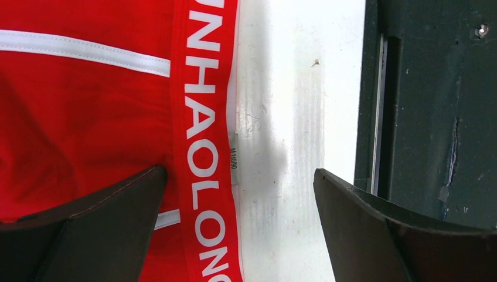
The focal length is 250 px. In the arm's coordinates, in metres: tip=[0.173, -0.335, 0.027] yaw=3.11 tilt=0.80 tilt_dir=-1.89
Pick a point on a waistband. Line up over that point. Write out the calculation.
Waistband: at (202, 147)
Spot straight below the gripper: (233, 168)
Gap right in the image ≈ -0.020 m
Gap up in the image ≈ 0.014 m
Image right, in the arm's axes = (cos(yaw), sin(yaw)) = (cos(3.11), sin(3.11)) = (-1.000, 0.032)
Image up, in the arm's axes = (-sin(yaw), cos(yaw)) = (-0.032, -1.000)
Move = gap right × image right + gap up × image up = -0.020 × (-1.000, 0.032) + 0.014 × (-0.032, -1.000) = (0.020, -0.015) m
New position = tip + move = (0.173, -0.335) + (0.020, -0.015) = (0.193, -0.350) m
Length of the move = √(0.020² + (-0.015)²) = 0.025 m
Lined up before the move (within 0.02 m)? 0.025 ≥ 0.02, so no
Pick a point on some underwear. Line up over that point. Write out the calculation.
Underwear: at (88, 106)
Spot straight below the gripper: (233, 168)
Gap right in the image ≈ -0.080 m
Gap up in the image ≈ 0.038 m
Image right, in the arm's axes = (cos(yaw), sin(yaw)) = (cos(3.11), sin(3.11)) = (-1.000, 0.032)
Image up, in the arm's axes = (-sin(yaw), cos(yaw)) = (-0.032, -1.000)
Move = gap right × image right + gap up × image up = -0.080 × (-1.000, 0.032) + 0.038 × (-0.032, -1.000) = (0.079, -0.041) m
New position = tip + move = (0.173, -0.335) + (0.079, -0.041) = (0.252, -0.376) m
Length of the move = √(0.079² + (-0.041)²) = 0.089 m
Lined up before the move (within 0.02 m)? 0.089 ≥ 0.02, so no
